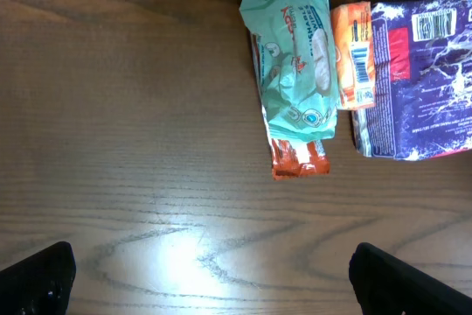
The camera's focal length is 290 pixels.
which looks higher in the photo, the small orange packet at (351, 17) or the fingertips In the photo, the small orange packet at (351, 17) appears higher than the fingertips.
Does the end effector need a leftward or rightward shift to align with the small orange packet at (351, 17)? It's right for the small orange packet at (351, 17).
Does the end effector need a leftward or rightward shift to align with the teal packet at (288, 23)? It's right for the teal packet at (288, 23).
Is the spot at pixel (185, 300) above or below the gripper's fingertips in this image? In the image, the spot at pixel (185, 300) is below the gripper's fingertips.
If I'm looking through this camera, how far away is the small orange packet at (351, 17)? Estimated at 19.3 cm.
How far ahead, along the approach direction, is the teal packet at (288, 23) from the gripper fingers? 12.7 cm along the approach axis.
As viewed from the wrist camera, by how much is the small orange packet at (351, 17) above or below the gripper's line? Target offset 7.4 cm up.
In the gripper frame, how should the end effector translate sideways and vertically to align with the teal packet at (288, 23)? The gripper should go 4.9 cm right and 7.0 cm up.
